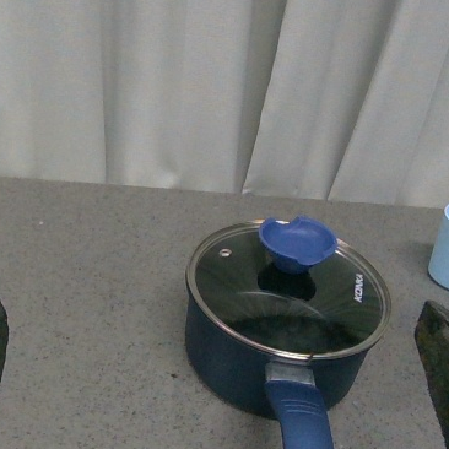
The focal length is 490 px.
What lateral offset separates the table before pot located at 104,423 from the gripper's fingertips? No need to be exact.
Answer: left by 5 centimeters
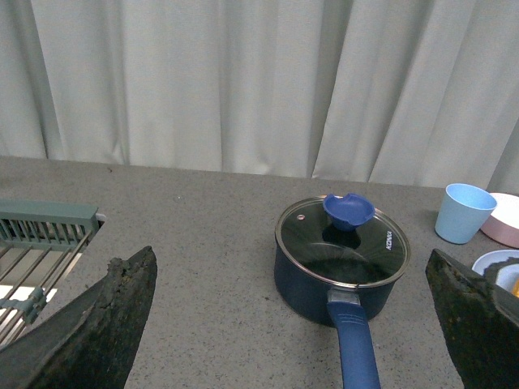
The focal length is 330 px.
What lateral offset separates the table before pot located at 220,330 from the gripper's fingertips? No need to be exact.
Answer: left by 5 centimeters
